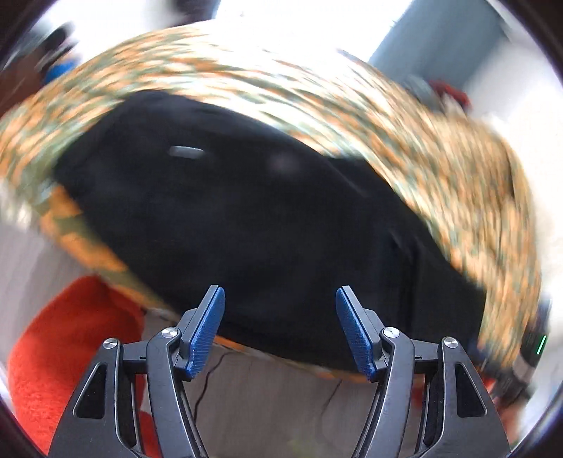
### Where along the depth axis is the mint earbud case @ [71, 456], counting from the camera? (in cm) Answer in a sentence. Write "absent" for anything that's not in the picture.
absent

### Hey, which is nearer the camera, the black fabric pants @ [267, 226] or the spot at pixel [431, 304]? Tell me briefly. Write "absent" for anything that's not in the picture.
The black fabric pants @ [267, 226], it seems.

